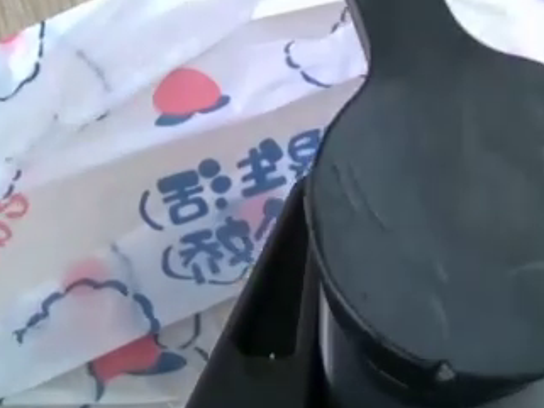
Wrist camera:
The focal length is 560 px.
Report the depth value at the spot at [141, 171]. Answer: 0.237 m
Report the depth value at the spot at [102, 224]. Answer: 0.242 m
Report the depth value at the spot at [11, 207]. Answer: 0.226 m
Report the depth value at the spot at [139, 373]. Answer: 0.242 m
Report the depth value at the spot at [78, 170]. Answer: 0.228 m
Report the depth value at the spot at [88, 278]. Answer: 0.246 m
